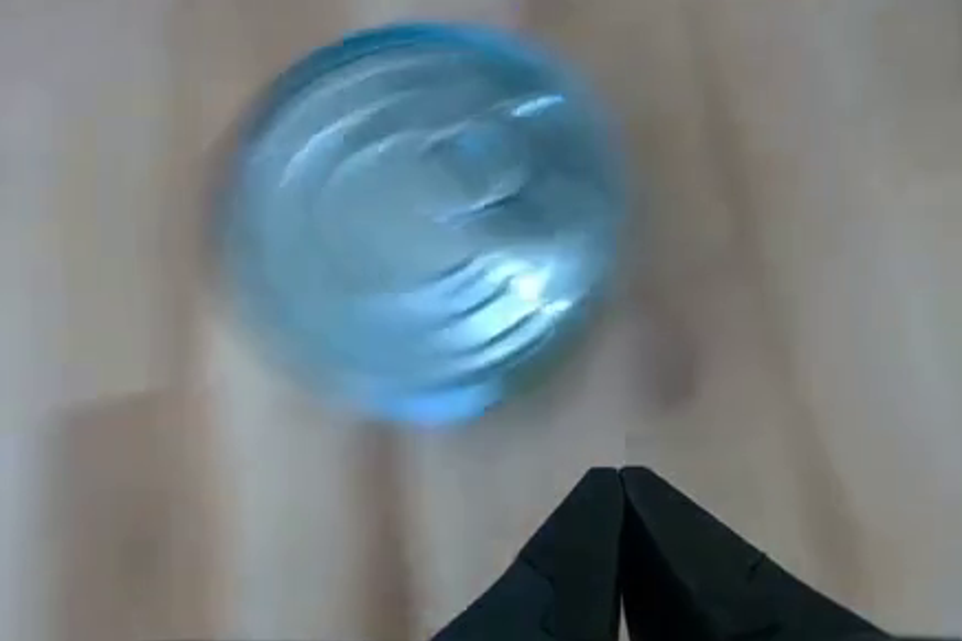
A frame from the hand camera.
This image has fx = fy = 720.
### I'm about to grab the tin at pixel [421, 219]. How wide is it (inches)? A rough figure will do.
4in

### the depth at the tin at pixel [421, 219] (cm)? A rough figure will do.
17cm

